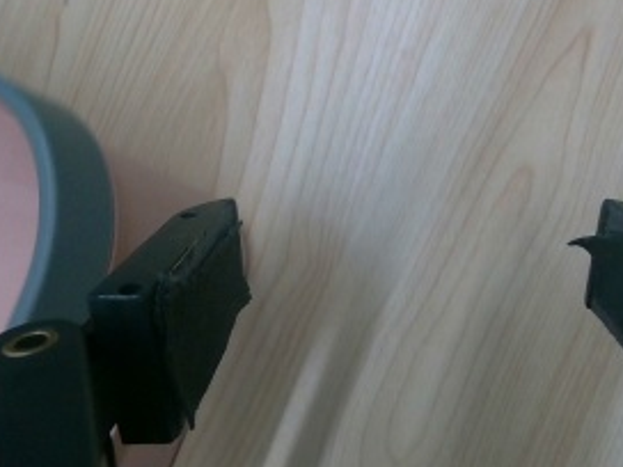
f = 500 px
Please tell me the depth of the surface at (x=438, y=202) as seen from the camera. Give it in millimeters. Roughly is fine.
163
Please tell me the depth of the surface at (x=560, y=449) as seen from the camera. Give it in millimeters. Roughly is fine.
138
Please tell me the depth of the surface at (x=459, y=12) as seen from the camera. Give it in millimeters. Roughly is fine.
170
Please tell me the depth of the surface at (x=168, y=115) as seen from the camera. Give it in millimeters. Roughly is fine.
216
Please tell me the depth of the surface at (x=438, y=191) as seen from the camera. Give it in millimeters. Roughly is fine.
164
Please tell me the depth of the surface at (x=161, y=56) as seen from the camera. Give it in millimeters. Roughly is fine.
223
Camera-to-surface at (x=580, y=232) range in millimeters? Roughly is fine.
144
